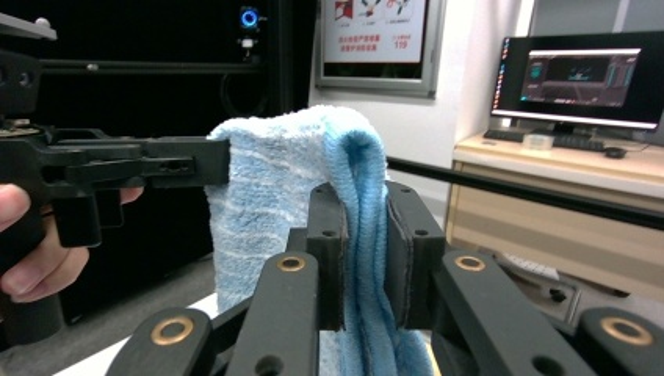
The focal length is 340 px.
Query: Report the depth value at the spot at (x=376, y=191).
Result: 9.8 centimeters
Query: please estimate depth for the folded hem at pixel (x=360, y=235)
Result: 9.6 centimeters
Query: How far back from the lens is the spot at (x=566, y=63)?
Result: 142.1 centimeters
